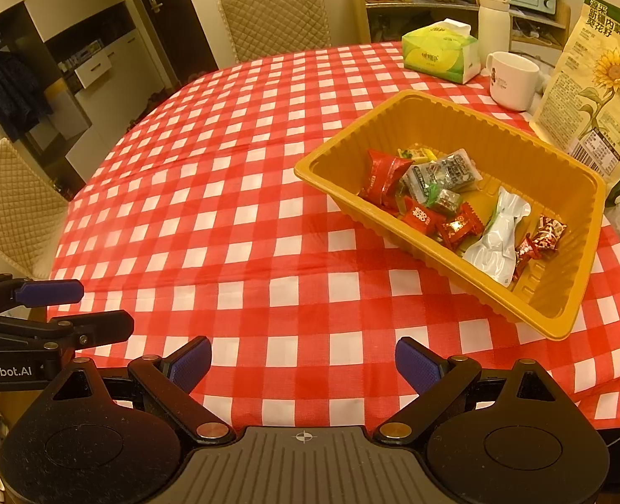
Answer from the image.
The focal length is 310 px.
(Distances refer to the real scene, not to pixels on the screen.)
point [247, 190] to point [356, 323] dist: 22.9 cm
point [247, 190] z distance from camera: 39.7 cm
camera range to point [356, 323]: 26.4 cm
